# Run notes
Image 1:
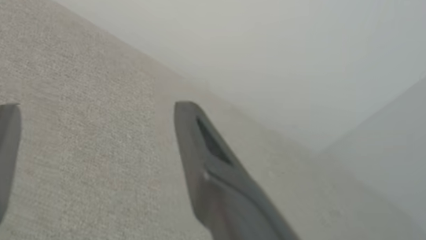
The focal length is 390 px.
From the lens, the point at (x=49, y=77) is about 11.4 inches away.
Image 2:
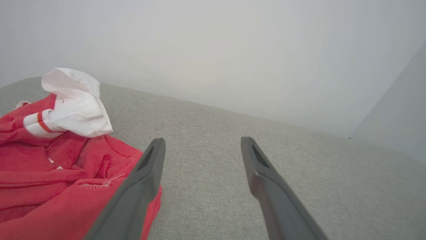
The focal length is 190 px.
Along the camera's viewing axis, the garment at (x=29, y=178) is 5.7 inches out.
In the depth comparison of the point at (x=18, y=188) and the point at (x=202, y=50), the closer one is the point at (x=18, y=188).
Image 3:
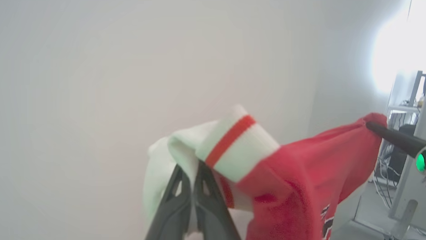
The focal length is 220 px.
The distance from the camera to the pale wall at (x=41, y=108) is 8.1 inches.
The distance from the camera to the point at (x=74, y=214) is 9.5 inches.
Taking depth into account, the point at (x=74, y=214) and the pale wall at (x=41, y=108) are 5.0 inches apart.
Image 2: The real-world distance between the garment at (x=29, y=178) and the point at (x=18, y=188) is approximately 0.4 inches.
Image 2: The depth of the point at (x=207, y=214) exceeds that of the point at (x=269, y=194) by 5.8 inches.
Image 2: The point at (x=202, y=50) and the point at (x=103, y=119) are 14.3 inches apart.
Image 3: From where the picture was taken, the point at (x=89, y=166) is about 9.6 inches away.
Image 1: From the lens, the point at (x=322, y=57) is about 27.8 inches away.
